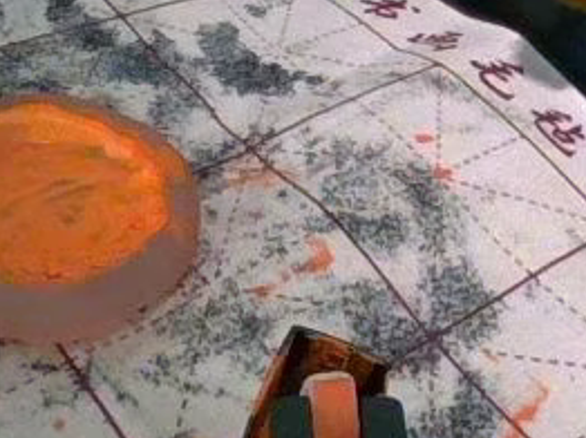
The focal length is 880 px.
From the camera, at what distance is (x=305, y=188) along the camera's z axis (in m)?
0.31

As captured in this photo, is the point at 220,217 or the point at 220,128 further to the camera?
the point at 220,128

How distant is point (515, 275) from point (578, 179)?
6.3 centimetres

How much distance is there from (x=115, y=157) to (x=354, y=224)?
3.30 inches

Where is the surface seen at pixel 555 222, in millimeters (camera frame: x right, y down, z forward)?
(96, 1, 323)

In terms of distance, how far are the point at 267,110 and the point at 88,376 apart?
0.454 feet

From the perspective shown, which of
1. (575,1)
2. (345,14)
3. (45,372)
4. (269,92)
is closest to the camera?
(45,372)

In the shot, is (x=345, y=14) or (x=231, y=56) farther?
(x=345, y=14)

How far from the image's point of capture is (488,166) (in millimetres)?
336

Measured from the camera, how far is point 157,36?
37.2 centimetres

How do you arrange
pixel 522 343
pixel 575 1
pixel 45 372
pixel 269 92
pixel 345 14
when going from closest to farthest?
pixel 45 372
pixel 522 343
pixel 575 1
pixel 269 92
pixel 345 14

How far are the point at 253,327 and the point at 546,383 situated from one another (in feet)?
0.30

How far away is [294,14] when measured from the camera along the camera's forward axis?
401 millimetres

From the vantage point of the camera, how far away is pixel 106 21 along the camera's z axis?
37.3 cm

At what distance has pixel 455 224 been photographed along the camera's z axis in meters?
0.31

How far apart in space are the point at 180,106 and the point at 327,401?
203mm

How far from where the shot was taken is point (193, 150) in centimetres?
32.5

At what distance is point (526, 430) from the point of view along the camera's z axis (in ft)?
0.86

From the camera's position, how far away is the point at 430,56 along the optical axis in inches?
14.97

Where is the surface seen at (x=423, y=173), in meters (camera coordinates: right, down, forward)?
(0.048, -0.017, 0.326)

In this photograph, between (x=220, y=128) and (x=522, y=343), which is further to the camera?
(x=220, y=128)

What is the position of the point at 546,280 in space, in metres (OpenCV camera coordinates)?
(0.087, 0.021, 0.304)

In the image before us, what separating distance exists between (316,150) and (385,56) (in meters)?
0.08
